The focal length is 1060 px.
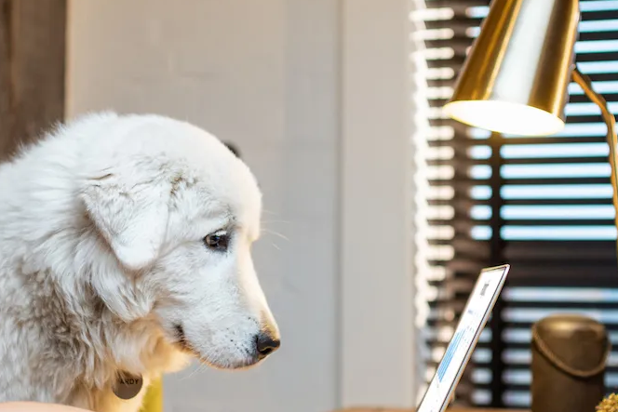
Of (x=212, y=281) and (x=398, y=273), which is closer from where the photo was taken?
(x=212, y=281)

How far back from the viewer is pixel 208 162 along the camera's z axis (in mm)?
1824

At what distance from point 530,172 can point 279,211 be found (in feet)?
2.42

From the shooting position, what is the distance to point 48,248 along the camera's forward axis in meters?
1.68

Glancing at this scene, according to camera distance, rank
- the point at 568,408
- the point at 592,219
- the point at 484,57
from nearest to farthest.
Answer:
the point at 484,57, the point at 568,408, the point at 592,219

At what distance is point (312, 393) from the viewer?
3.08 metres

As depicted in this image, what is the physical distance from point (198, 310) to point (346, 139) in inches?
52.1

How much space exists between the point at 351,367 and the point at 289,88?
33.0 inches

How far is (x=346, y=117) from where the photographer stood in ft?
9.97

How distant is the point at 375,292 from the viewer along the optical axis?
2982mm

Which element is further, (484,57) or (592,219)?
(592,219)

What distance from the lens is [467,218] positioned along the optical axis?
118 inches

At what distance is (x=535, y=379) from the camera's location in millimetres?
1932

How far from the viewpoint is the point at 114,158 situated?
1.74 metres

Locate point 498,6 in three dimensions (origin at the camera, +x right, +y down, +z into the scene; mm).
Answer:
(296, -311, 1648)

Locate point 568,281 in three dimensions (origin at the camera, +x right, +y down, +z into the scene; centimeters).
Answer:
(72, 21, 292)

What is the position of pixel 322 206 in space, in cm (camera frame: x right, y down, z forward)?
(4, 0, 309)

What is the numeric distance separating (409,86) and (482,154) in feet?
0.93

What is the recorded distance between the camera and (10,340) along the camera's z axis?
1.64m

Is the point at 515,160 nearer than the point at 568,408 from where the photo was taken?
No

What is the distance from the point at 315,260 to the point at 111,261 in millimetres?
1409

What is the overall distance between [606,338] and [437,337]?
1.08m

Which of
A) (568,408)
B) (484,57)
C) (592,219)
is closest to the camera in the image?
(484,57)
